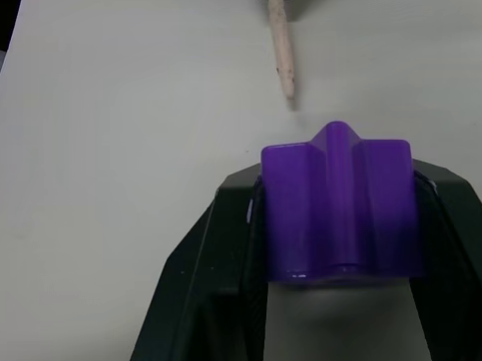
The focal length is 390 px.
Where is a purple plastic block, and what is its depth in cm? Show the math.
Pixel: (341, 222)
Edge pixels: (335, 122), (346, 278)
Size in the image = √((346 − 335)² + (278 − 122)²) = 156 px
Real size ≈ 3.1 cm
Depth = focal length × real size / size in the image = 390 × 3.1 / 156 = 7.8 cm
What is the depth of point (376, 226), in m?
0.076
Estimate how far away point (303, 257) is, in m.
0.075
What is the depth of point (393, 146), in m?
0.083
